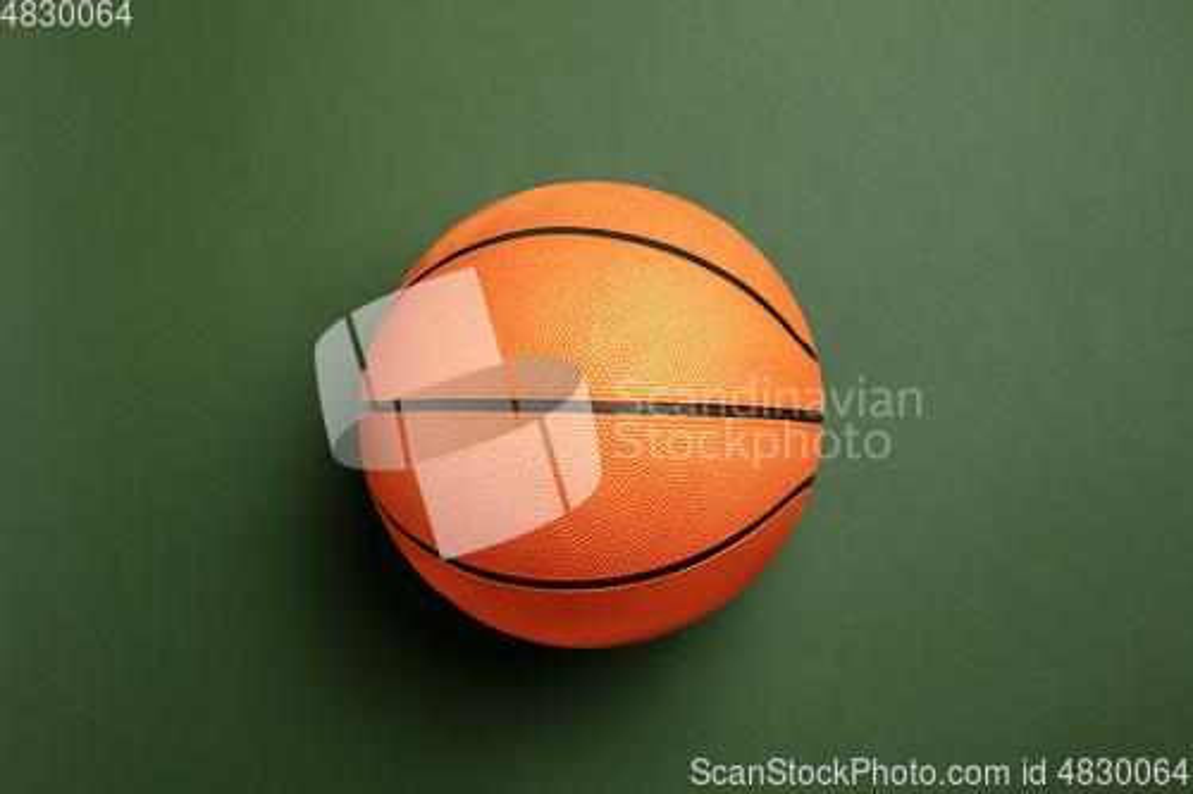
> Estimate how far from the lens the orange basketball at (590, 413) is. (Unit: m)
0.418 m
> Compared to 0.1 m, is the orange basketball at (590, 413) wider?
yes
